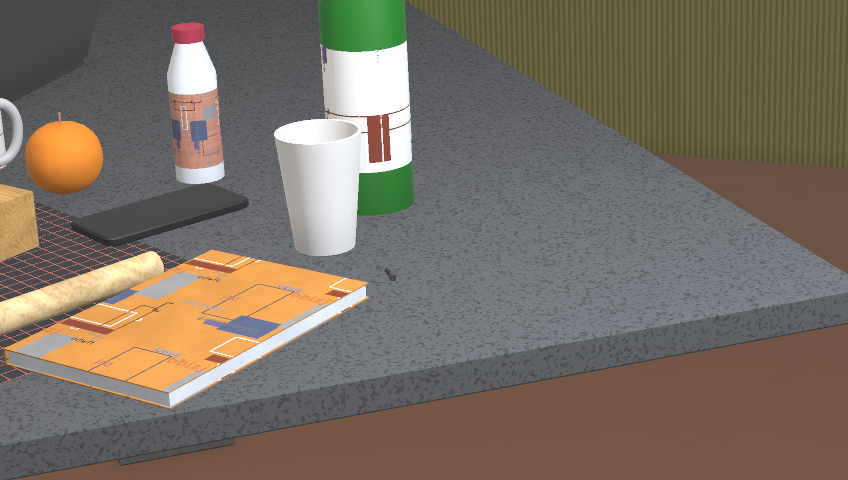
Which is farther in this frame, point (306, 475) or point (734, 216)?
point (306, 475)

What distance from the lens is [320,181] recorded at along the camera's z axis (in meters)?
1.60

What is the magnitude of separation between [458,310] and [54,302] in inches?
12.40

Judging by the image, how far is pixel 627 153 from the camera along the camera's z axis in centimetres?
186.1

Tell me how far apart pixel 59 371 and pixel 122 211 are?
34.9cm

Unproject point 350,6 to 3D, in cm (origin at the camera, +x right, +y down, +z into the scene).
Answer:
(-6.3, -20.0, 166.0)

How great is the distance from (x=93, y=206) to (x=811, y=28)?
3.06m

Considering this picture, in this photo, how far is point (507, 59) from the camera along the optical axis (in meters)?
4.88

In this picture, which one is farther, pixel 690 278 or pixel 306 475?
pixel 306 475

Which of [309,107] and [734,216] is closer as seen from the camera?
[734,216]

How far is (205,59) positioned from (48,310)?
38.3 cm

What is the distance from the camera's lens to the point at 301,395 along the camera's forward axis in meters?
1.38

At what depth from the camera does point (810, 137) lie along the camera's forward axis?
4.64 meters

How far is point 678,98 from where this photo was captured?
15.539 ft

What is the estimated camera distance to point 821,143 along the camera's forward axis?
463.2cm

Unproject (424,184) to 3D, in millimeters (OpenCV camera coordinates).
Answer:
(0, -52, 1799)

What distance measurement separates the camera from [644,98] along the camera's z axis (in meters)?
4.77
